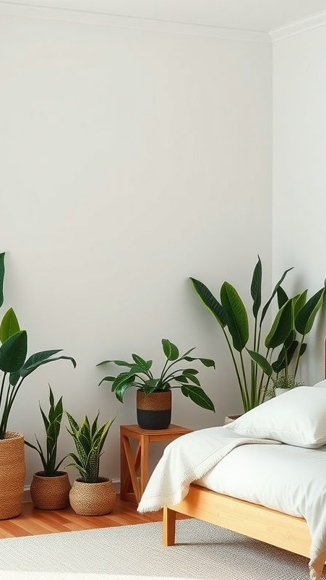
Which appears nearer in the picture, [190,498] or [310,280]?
[190,498]

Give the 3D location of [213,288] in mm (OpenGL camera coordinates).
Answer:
(305, 6, -5512)

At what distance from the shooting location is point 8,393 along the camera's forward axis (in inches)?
183

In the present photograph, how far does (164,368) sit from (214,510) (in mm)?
1570

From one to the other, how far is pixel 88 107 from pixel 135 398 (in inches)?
65.7

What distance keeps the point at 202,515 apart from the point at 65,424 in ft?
4.54

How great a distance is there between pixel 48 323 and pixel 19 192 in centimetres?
73

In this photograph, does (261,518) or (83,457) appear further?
(83,457)

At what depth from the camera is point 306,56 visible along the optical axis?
5387 millimetres

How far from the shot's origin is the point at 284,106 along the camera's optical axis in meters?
5.59

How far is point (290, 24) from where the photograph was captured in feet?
17.6

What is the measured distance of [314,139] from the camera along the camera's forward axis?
534 centimetres

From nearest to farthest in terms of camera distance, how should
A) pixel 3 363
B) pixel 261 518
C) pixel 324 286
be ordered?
pixel 261 518 < pixel 3 363 < pixel 324 286

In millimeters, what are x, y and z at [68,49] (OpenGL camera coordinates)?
(-521, 1321, -5033)

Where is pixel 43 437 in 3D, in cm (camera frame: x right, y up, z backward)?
(-65, -81, -499)

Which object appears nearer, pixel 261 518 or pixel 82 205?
pixel 261 518

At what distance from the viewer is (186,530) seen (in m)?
4.36

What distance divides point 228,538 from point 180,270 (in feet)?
5.71

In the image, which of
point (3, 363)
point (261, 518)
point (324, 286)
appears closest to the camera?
point (261, 518)

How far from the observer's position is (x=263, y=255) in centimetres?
569

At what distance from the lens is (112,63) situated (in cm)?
516

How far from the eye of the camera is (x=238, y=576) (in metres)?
3.62

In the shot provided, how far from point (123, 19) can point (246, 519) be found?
293 centimetres
